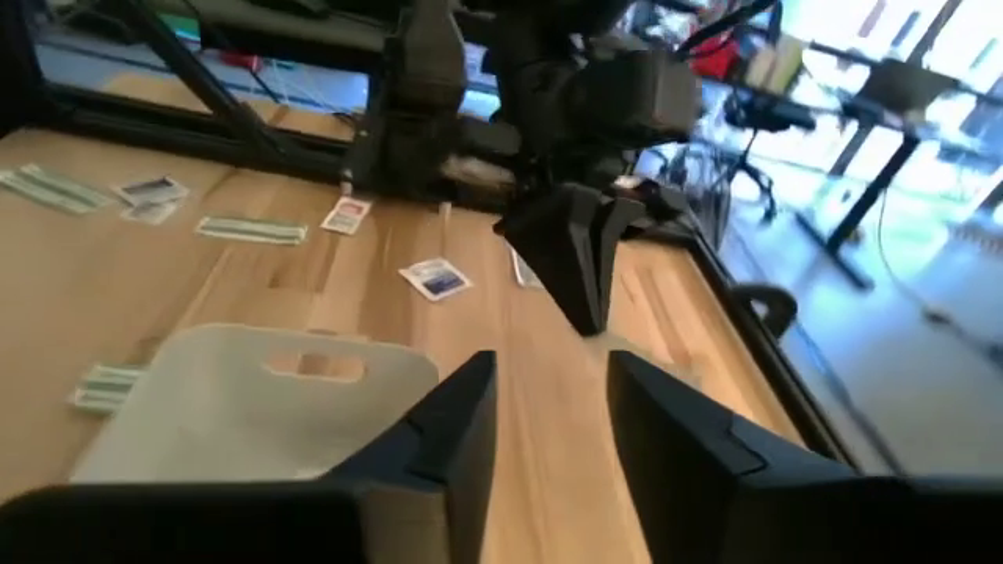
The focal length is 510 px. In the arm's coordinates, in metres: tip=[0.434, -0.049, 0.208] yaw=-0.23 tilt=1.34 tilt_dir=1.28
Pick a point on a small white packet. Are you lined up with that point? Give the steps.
Small white packet: at (436, 279)
Going straight down, the gripper lands: below the image
Gap right in the image ≈ -0.035 m
Gap up in the image ≈ 0.309 m
Image right, in the arm's axes = (cos(yaw), sin(yaw)) = (cos(-0.23), sin(-0.23)) = (0.974, -0.228)
Image up, in the arm's axes = (-sin(yaw), cos(yaw)) = (0.228, 0.974)
Move = gap right * image right + gap up * image up = -0.035 * (0.974, -0.228) + 0.309 * (0.228, 0.974) = (0.036, 0.309) m
Target = tip + move = (0.434, -0.049) + (0.036, 0.309) = (0.470, 0.260) m
Distance to move = sqrt(0.036^2 + 0.309^2) = 0.311 m
Lined up (within 0.02 m)? 0.311 >= 0.02, so no
